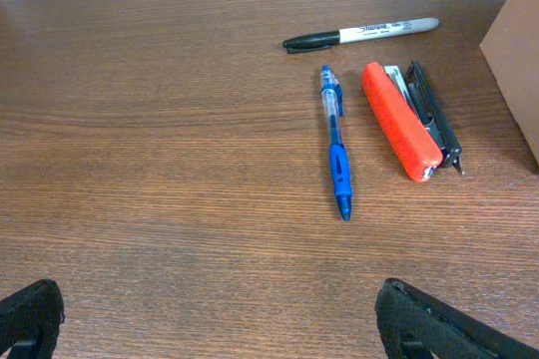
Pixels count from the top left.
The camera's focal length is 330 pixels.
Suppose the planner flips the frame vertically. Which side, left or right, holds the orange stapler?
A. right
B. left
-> A. right
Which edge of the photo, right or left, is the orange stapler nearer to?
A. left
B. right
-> B. right
